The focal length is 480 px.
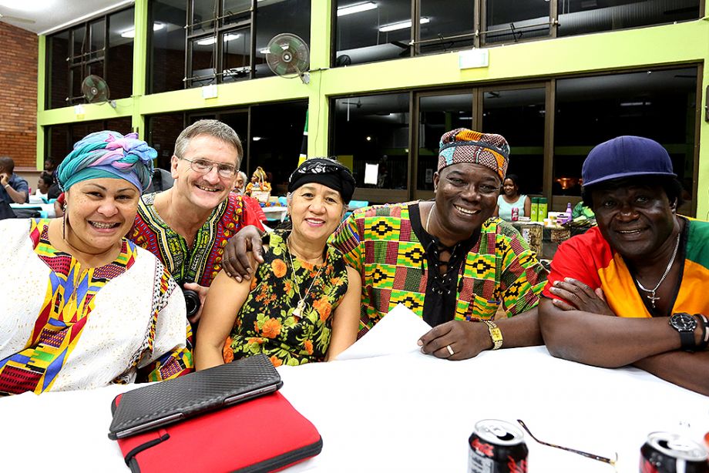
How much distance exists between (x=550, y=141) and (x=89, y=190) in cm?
570

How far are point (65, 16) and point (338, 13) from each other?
757cm

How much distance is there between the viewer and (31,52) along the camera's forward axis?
12492 mm

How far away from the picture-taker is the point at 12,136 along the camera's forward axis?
1229cm

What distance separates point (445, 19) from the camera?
22.6 feet

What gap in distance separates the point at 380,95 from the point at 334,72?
2.79 feet

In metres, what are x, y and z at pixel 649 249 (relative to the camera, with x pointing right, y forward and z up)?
(0.87, 1.41, -0.04)

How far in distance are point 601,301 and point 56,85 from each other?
1474 cm

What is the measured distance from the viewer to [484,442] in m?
0.66

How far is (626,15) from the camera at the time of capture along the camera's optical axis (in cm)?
565

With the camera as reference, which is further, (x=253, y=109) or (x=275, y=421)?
(x=253, y=109)

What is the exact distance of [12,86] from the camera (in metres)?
12.3

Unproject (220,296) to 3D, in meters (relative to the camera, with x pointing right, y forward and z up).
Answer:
(-0.46, 1.62, -0.20)

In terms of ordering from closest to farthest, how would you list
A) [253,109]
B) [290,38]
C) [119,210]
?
1. [119,210]
2. [290,38]
3. [253,109]

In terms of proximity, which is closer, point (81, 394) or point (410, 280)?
point (81, 394)

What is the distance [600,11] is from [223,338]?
247 inches

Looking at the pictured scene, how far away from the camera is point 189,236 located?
2.03 meters

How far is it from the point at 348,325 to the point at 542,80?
17.8 ft

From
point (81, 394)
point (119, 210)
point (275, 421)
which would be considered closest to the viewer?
point (275, 421)

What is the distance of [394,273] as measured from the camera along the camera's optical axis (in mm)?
1895

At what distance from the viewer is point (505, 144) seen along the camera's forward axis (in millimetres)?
1813

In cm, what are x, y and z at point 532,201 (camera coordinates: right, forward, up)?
(222, 596, 44)

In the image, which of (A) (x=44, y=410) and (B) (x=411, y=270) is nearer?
(A) (x=44, y=410)
